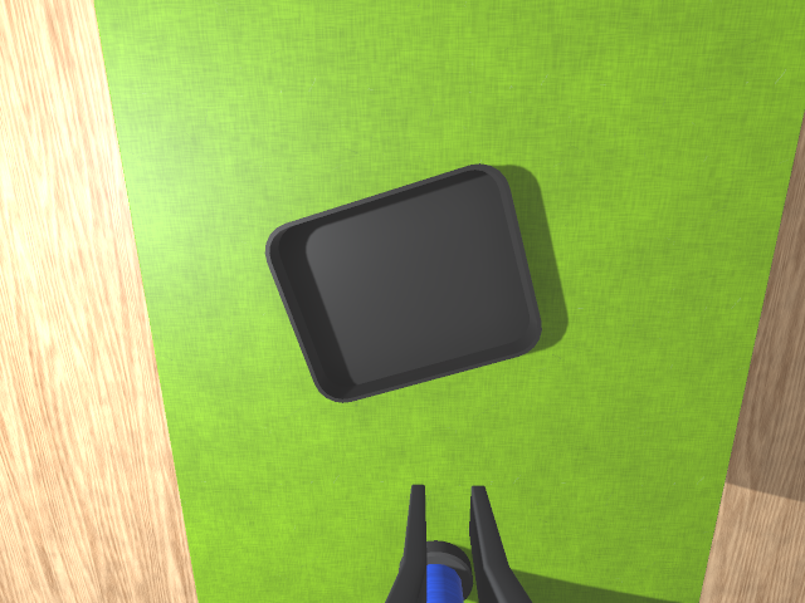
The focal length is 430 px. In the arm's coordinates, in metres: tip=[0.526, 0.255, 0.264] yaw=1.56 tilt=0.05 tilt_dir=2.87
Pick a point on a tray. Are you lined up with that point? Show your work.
Tray: at (408, 284)
Going straight down, the gripper lands at: (423, 289)
Offset right in the image ≈ -0.015 m
Offset up in the image ≈ 0.006 m
Image right, in the arm's axes = (cos(yaw), sin(yaw)) = (cos(1.56), sin(1.56)) = (0.011, 1.000)
Image up, in the arm's axes = (-sin(yaw), cos(yaw)) = (-1.000, 0.011)
Move = offset right × image right + offset up × image up = -0.015 × (0.011, 1.000) + 0.006 × (-1.000, 0.011) = (-0.006, -0.015) m
New position = tip + move = (0.526, 0.255) + (-0.006, -0.015) = (0.520, 0.240) m
Distance to move = √((-0.006)² + (-0.015)²) = 0.016 m
Lined up (within 0.02 m)? 0.016 < 0.02, so yes
